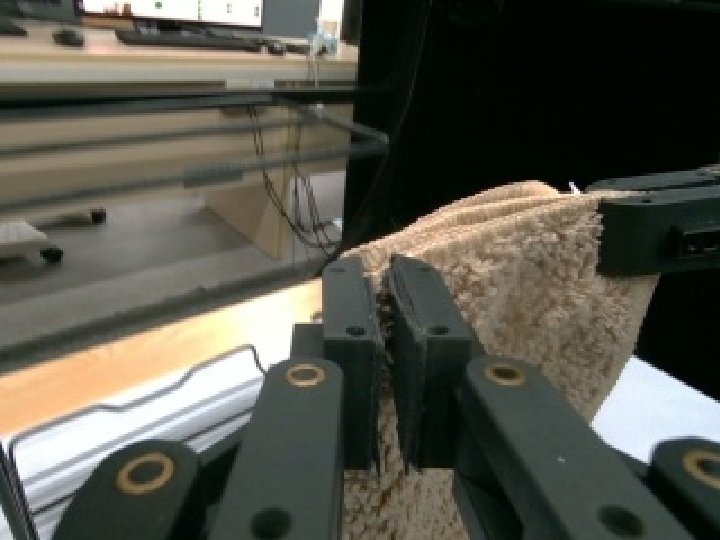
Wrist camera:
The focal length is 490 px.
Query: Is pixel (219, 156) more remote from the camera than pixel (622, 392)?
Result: yes
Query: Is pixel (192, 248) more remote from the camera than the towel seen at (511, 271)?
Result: yes
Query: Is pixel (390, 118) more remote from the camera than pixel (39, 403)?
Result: yes
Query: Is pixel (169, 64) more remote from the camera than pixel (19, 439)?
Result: yes
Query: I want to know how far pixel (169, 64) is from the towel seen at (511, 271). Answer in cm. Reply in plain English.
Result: Pixel (169, 64) and the towel seen at (511, 271) are 136.8 centimeters apart.
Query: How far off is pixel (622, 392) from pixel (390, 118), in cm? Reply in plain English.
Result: Between pixel (390, 118) and pixel (622, 392), the distance is 112.0 centimeters.
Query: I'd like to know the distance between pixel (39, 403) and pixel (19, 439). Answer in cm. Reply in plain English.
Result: The straight-line distance between pixel (39, 403) and pixel (19, 439) is 5.9 centimeters.
